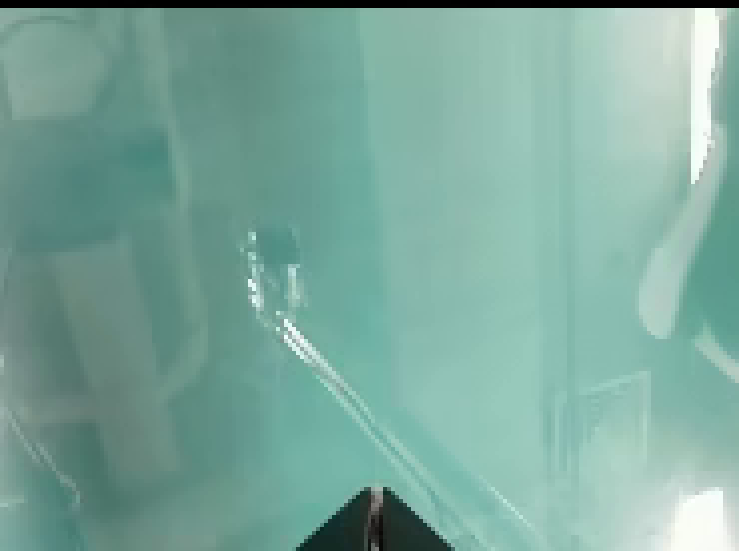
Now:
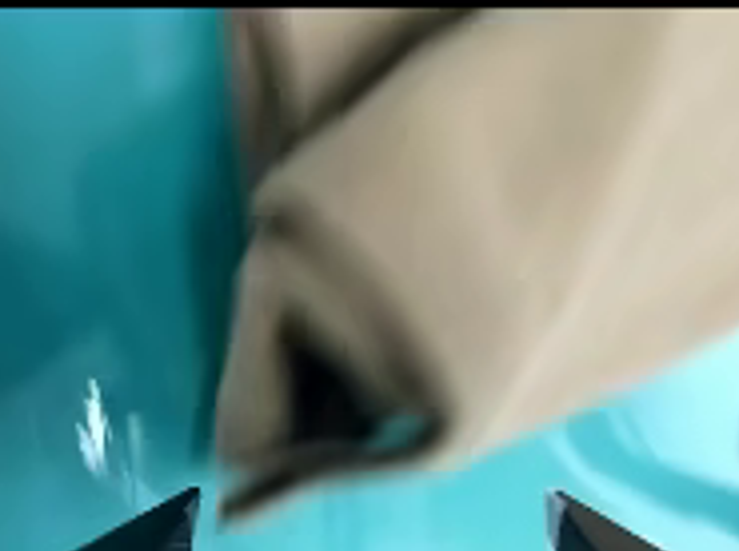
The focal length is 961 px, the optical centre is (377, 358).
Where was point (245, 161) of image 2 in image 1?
out of view
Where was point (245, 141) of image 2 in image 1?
out of view
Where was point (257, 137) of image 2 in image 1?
out of view
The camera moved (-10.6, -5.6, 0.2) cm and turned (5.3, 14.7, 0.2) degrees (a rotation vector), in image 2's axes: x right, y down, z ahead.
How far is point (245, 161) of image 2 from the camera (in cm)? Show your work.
Match in image 1: out of view, so can't triangulate
Depth ≈ 21.9 cm
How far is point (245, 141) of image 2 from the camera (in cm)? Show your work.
Match in image 1: out of view, so can't triangulate
Depth ≈ 21.7 cm
